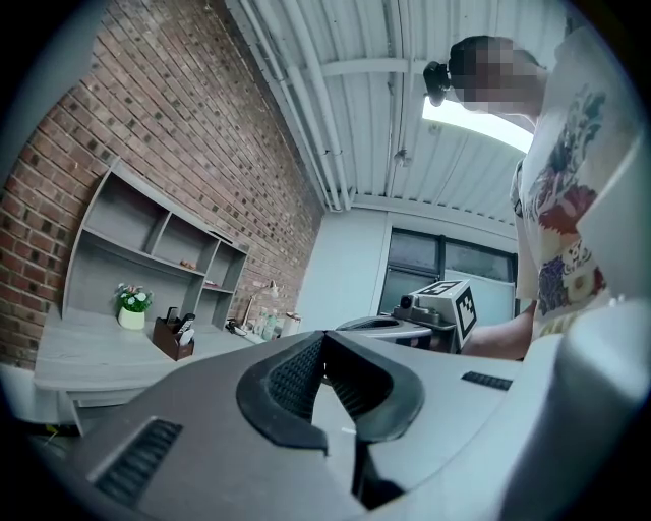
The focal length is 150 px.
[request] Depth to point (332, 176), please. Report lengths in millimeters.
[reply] It's roughly 1752mm from the lens.
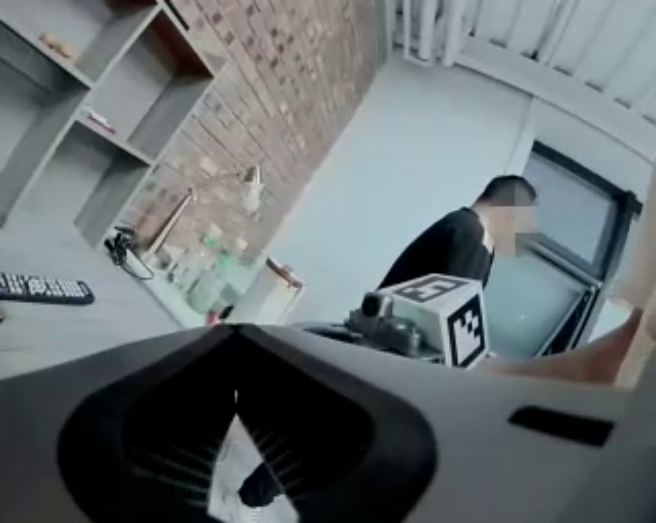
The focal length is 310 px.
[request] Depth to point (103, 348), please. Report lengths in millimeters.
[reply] It's roughly 407mm from the lens.
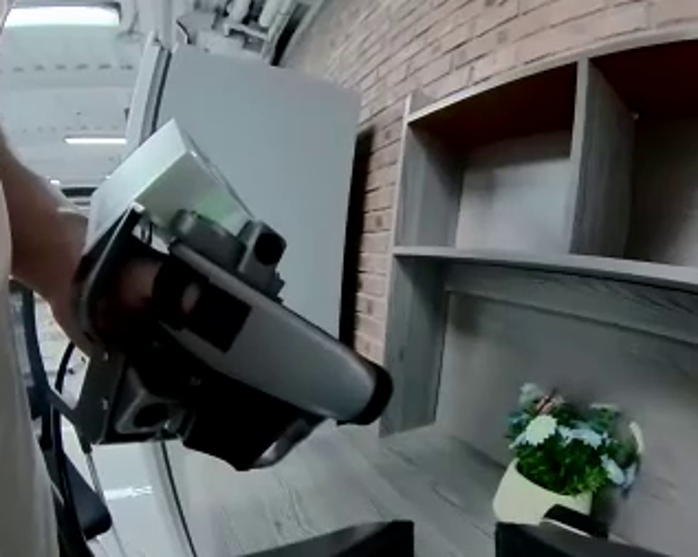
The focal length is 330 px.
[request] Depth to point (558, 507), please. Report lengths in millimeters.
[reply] It's roughly 137mm from the lens.
